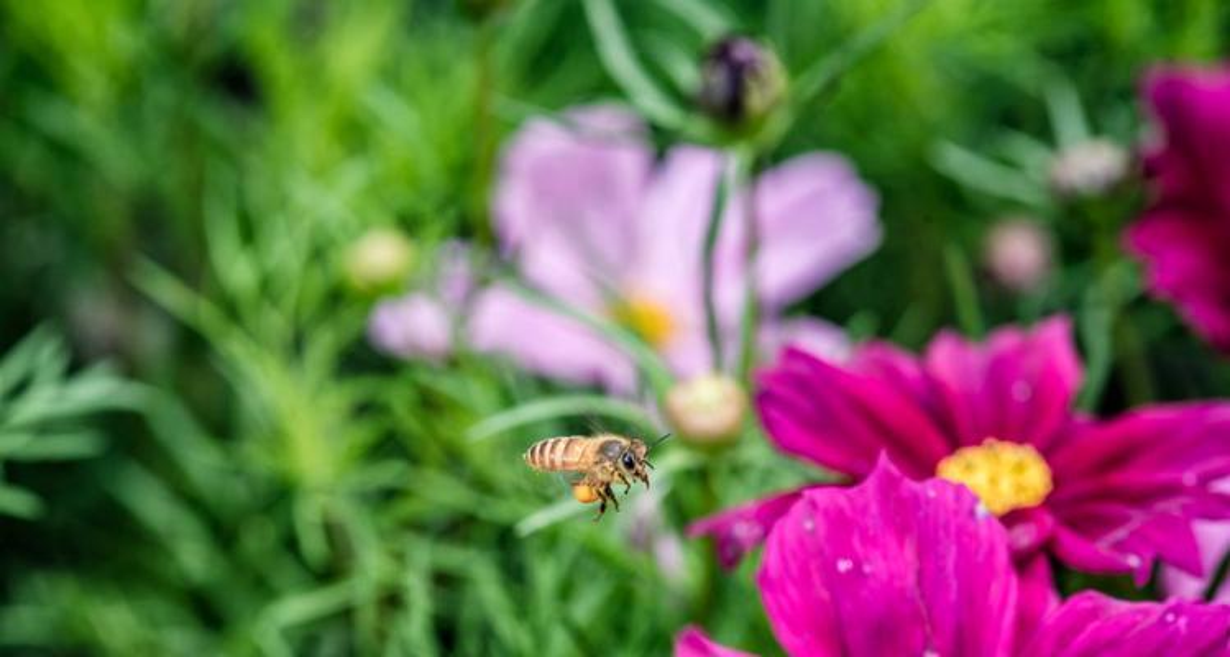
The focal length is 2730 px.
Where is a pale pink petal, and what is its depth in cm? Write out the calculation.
Location: (573, 199)
Edges: (554, 293), (593, 107)
Span in pixels = √((593 - 554)² + (293 - 107)²) = 190 px
Actual span ≈ 3.1 cm
Distance = focal length · actual span / span in pixels = 2730 · 3.1 / 190 = 44.5 cm
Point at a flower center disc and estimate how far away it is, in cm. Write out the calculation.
Location: (1000, 473)
Edges: (940, 462), (1053, 485)
Span in pixels = √((1053 - 940)² + (485 - 462)²) = 115 px
Actual span ≈ 1.3 cm
Distance = focal length · actual span / span in pixels = 2730 · 1.3 / 115 = 30.9 cm
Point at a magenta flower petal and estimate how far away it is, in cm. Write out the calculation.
Location: (846, 418)
Edges: (761, 388), (946, 454)
Span in pixels = √((946 - 761)² + (454 - 388)²) = 196 px
Actual span ≈ 2.2 cm
Distance = focal length · actual span / span in pixels = 2730 · 2.2 / 196 = 30.6 cm
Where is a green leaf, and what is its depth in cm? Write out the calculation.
Location: (562, 411)
Edges: (470, 427), (642, 408)
Span in pixels = √((642 - 470)² + (427 - 408)²) = 173 px
Actual span ≈ 2.1 cm
Distance = focal length · actual span / span in pixels = 2730 · 2.1 / 173 = 33.1 cm
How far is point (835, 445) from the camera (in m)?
0.301
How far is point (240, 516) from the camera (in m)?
0.423
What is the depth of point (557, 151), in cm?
44.1
